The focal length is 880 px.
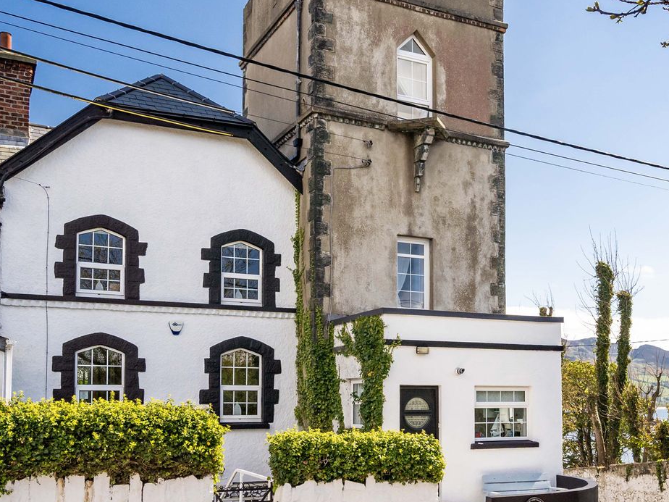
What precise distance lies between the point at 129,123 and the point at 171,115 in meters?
0.89

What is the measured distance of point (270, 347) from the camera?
19747 mm

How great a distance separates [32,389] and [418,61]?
1151cm

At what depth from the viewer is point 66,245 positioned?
18287 millimetres

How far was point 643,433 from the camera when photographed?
2417 cm

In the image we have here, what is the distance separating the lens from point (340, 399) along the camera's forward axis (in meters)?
18.7

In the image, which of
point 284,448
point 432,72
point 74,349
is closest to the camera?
point 284,448

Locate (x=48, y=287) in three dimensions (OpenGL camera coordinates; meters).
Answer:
(-5.67, -0.71, -18.04)

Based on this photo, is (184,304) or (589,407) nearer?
(184,304)

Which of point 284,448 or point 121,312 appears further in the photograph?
point 121,312

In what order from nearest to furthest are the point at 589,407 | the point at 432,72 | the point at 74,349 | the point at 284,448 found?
the point at 284,448
the point at 74,349
the point at 432,72
the point at 589,407

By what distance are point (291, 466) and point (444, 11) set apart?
13223 millimetres

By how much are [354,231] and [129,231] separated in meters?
4.86

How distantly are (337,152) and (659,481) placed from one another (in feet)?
32.8

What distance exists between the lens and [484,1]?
22.4 meters

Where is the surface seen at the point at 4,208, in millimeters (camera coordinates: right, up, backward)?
(-6481, 852, -17897)

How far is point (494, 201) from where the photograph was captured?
21831 mm

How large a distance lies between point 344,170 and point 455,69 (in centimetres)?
429

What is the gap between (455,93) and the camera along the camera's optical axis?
21.8 meters

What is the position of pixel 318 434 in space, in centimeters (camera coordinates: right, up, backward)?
(-22, -269, -1306)

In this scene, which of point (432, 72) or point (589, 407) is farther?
point (589, 407)

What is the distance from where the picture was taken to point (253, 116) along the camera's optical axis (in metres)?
24.4

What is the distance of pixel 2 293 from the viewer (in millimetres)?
17617
